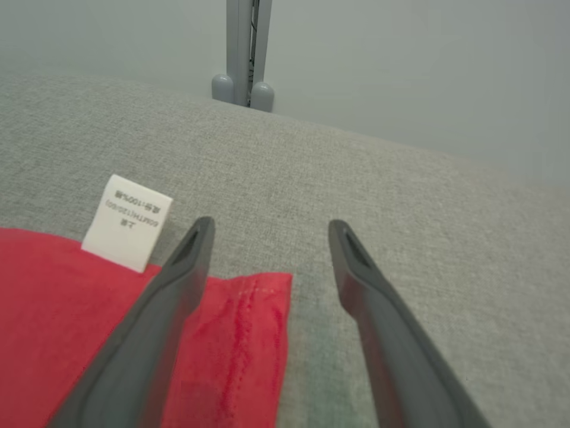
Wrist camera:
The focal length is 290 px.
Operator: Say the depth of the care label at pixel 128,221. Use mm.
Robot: 106 mm
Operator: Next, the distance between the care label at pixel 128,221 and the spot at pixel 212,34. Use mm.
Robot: 434 mm
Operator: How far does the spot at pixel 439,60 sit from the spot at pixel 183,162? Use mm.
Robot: 415 mm
